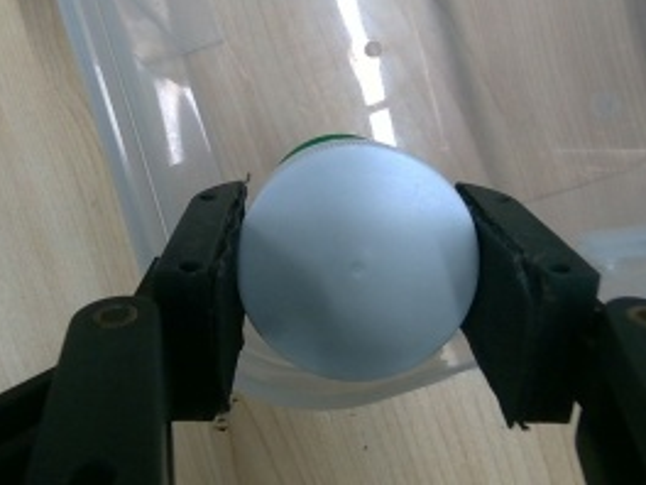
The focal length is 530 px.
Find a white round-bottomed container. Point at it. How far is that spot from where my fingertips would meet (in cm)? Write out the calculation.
Where the fingertips would meet: at (344, 221), depth ≈ 11.2 cm
White round-bottomed container: at (353, 258), depth ≈ 8.5 cm
Ahead = object depth − fingertip depth = 8.5 − 11.2 = -2.7 cm
Right of the fingertips ≈ -0.1 cm
Down from the fingertips ≈ 0.4 cm
Straight-line distance = √(ahead² + right² + down²) = √((-2.7)² + (-0.1)² + 0.4²) = 2.7 cm
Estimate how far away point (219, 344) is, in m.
0.07
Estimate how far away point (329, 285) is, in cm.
8.5
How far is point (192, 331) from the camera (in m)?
0.07
